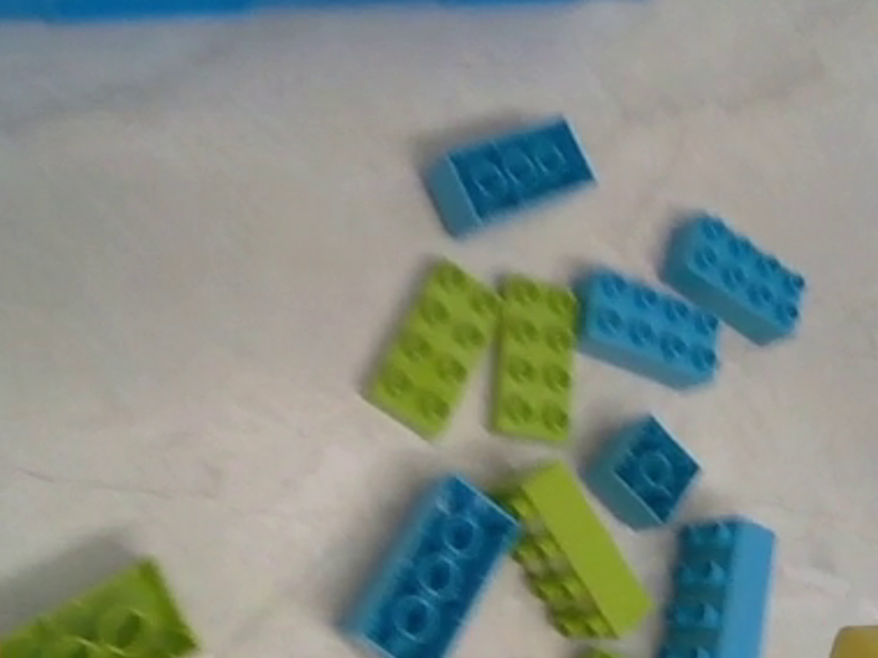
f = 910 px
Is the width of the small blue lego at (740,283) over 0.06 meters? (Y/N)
N

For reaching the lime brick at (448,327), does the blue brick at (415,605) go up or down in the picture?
up

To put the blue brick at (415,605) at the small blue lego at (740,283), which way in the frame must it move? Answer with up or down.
up

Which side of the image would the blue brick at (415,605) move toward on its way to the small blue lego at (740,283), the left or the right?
right

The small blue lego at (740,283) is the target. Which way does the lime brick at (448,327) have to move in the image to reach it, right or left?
right

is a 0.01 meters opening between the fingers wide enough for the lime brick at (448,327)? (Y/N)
N

